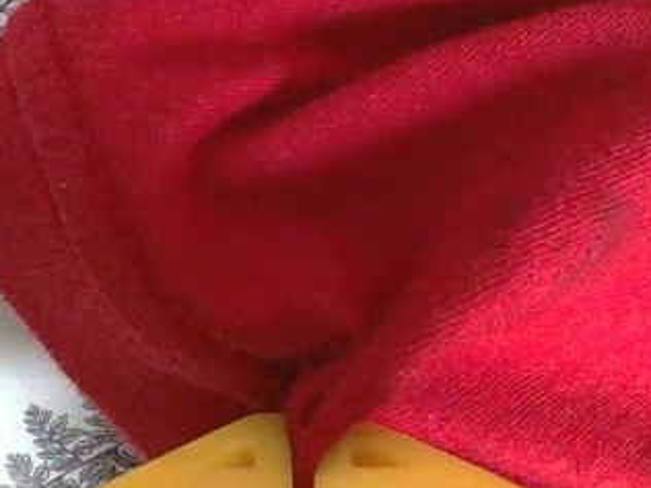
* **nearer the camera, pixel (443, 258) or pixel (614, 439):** pixel (443, 258)
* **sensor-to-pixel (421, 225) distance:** 0.10 m
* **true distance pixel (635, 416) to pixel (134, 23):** 0.09 m
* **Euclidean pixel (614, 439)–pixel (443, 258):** 0.04 m
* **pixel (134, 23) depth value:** 0.11 m
